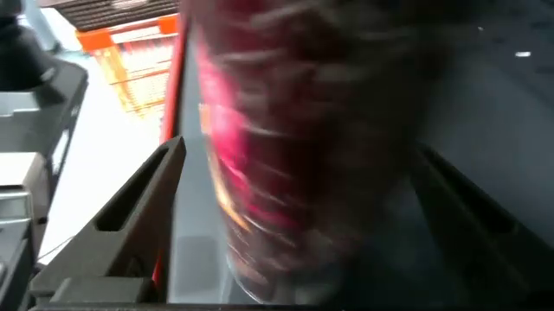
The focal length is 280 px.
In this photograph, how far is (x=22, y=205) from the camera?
31.8cm

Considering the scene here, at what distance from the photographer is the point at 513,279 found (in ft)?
0.209

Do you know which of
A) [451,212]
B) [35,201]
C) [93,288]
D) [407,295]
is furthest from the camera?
[35,201]

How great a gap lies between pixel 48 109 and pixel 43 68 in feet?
0.214

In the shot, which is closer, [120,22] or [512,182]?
[512,182]

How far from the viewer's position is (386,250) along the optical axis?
16.5 cm

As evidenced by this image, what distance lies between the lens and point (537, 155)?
192 millimetres

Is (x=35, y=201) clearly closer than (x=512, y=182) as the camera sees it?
No

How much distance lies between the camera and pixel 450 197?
87 mm

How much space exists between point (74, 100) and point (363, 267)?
18.62 inches

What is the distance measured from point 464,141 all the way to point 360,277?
0.131 meters

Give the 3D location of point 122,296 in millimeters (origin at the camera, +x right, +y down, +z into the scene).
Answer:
(-33, 31, 61)

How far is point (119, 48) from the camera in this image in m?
0.695

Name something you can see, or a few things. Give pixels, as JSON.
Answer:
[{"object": "can", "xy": [303, 155]}]

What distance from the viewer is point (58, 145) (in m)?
0.384

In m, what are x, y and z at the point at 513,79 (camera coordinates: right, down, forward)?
(0.174, -0.055, 0.206)

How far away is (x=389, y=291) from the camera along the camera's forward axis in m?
0.151

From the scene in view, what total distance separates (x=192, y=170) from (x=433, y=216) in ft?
0.518
